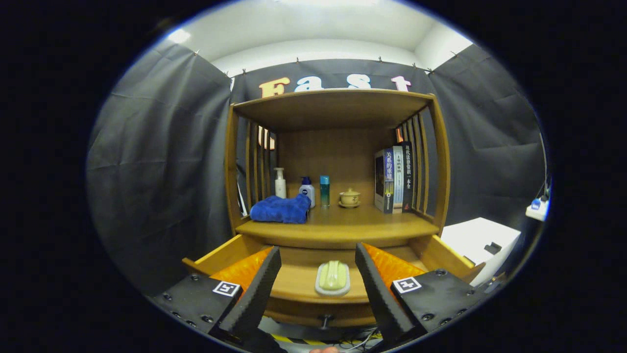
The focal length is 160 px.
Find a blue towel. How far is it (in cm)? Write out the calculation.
Position in the image: (275, 209)
Edge pixels: (252, 206), (308, 209)
Span in the image = sqrt((308 - 252)**2 + (209 - 206)**2) = 56 px
Actual span ~ 17.2 cm
Depth = focal length * actual span / span in the image = 160 * 17.2 / 56 = 49.1 cm
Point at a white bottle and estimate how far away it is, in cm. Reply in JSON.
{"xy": [279, 183], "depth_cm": 67.6}
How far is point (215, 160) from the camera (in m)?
1.057
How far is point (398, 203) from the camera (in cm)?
50.3
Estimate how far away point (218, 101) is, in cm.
108.6
